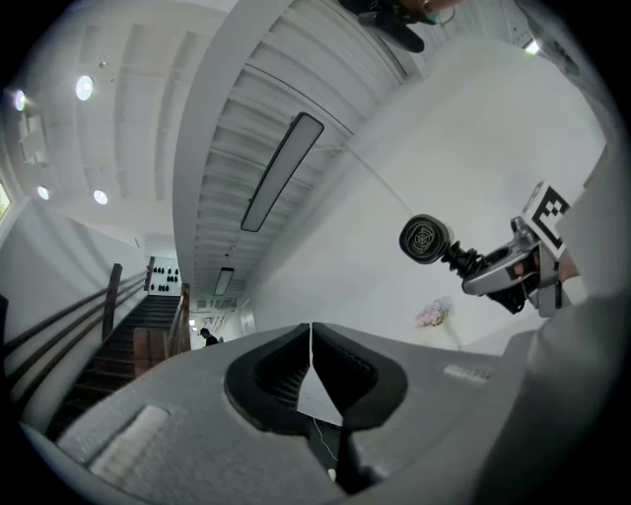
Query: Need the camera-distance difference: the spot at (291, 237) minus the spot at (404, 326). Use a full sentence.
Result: The distance from the camera to the spot at (291, 237) minus the distance to the spot at (404, 326) comes out to 1.14 m.
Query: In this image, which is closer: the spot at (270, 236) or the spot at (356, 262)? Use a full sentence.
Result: Of the spot at (356, 262) and the spot at (270, 236), the one nearer the lens is the spot at (356, 262).
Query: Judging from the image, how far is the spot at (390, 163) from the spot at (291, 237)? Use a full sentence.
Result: The estimated distance from the spot at (291, 237) to the spot at (390, 163) is 1.39 m.
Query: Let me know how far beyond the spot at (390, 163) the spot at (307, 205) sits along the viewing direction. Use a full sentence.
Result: Seen from the camera, the spot at (307, 205) lies further off than the spot at (390, 163) by about 0.77 m.
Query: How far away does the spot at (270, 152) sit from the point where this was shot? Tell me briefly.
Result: The camera depth at the spot at (270, 152) is 1.21 m.
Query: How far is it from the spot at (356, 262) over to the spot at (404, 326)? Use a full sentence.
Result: The 3D distance between the spot at (356, 262) and the spot at (404, 326) comes to 0.56 m.
